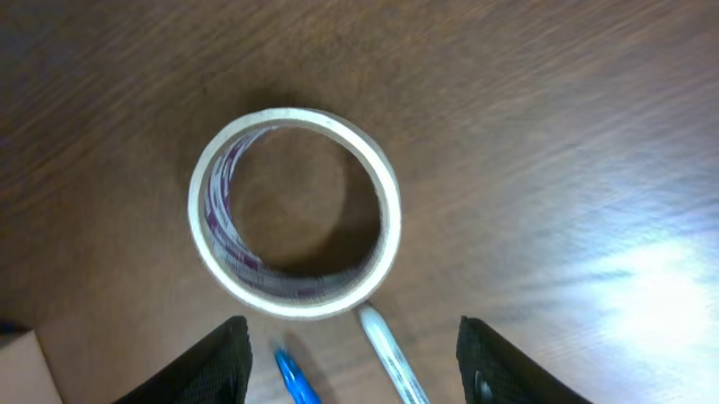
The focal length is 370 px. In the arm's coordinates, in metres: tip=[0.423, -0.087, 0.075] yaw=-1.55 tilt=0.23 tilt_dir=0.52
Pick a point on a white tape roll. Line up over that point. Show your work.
White tape roll: at (293, 297)
Where the gripper would land: (372, 251)
Gap right in the picture ≈ -0.037 m
Gap up in the picture ≈ -0.026 m
Picture right, in the arm's axes = (cos(yaw), sin(yaw)) = (cos(-1.55), sin(-1.55)) = (0.021, -1.000)
Picture up, in the arm's axes = (-sin(yaw), cos(yaw)) = (1.000, 0.021)
Move = gap right · picture right + gap up · picture up = -0.037 · (0.021, -1.000) + (-0.026) · (1.000, 0.021) = (-0.027, 0.036) m
Goal = tip + move = (0.423, -0.087) + (-0.027, 0.036) = (0.396, -0.051) m
Length of the move = √((-0.027)² + 0.036²) = 0.045 m
Lined up already (within 0.02 m)? 0.045 ≥ 0.02, so no
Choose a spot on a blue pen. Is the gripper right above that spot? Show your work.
Blue pen: at (298, 386)
Where the gripper would land: (372, 251)
Gap right in the picture ≈ -0.039 m
Gap up in the picture ≈ -0.084 m
Picture right, in the arm's axes = (cos(yaw), sin(yaw)) = (cos(-1.55), sin(-1.55)) = (0.021, -1.000)
Picture up, in the arm's axes = (-sin(yaw), cos(yaw)) = (1.000, 0.021)
Move = gap right · picture right + gap up · picture up = -0.039 · (0.021, -1.000) + (-0.084) · (1.000, 0.021) = (-0.085, 0.037) m
Goal = tip + move = (0.423, -0.087) + (-0.085, 0.037) = (0.338, -0.050) m
Length of the move = √((-0.085)² + 0.037²) = 0.093 m
Lined up (within 0.02 m)? 0.093 ≥ 0.02, so no
